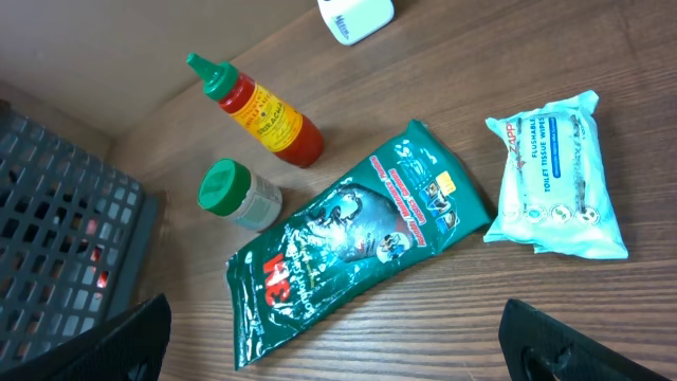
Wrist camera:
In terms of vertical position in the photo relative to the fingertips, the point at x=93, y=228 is further up.
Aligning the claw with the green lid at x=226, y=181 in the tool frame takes 12.2 cm left and 7.9 cm down.
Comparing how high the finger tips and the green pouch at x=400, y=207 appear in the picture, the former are lower.
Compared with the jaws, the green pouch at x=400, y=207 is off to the right.
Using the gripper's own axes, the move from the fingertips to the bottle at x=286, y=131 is 5.8 cm left, 3.1 cm down and 31.0 cm forward.
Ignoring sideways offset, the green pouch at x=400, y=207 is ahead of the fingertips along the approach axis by 21.3 cm.
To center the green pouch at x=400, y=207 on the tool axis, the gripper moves 6.0 cm right and 7.7 cm down.
